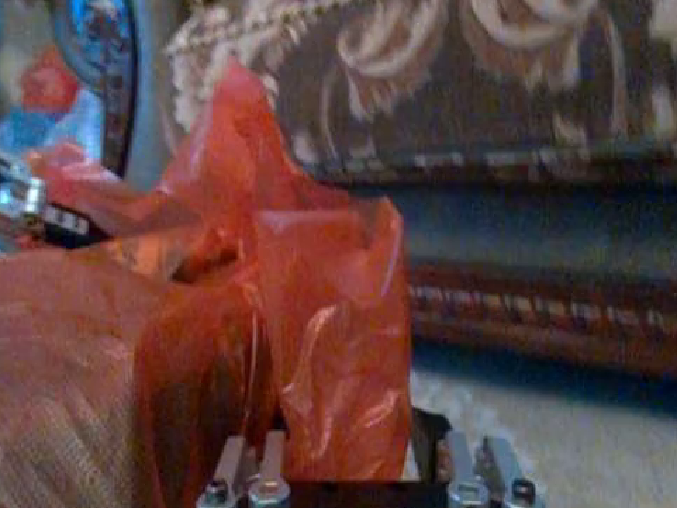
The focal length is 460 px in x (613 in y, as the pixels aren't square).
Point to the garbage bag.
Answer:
(85, 341)

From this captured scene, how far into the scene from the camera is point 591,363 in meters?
0.571

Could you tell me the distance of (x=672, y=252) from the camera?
0.533 metres

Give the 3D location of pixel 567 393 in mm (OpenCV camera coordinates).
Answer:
(333, 152, 662)

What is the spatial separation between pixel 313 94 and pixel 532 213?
303 millimetres

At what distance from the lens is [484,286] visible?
62.2 centimetres

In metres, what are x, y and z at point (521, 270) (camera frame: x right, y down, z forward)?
(0.241, 0.017, 0.606)

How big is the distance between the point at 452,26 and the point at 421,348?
1.330 ft

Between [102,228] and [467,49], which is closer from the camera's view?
[102,228]

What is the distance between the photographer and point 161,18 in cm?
79.0

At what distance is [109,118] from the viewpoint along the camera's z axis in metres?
0.856

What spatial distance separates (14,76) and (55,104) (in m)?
1.030

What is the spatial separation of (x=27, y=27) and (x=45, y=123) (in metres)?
1.062

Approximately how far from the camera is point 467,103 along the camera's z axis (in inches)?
20.30

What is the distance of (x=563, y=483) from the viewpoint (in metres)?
0.522

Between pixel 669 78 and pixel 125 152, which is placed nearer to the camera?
pixel 669 78

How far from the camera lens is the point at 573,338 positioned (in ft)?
1.891

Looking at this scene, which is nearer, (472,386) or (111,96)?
(472,386)
